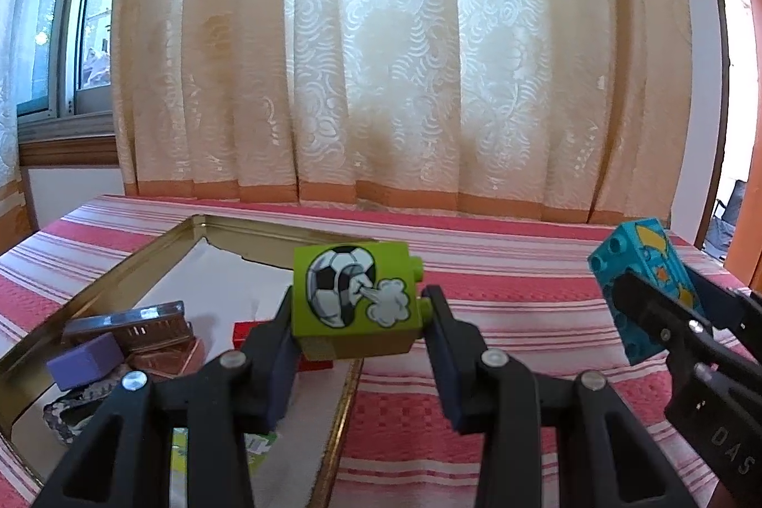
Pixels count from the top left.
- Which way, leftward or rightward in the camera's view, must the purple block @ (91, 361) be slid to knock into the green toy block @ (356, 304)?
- rightward
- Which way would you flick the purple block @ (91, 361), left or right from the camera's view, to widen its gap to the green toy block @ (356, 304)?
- left
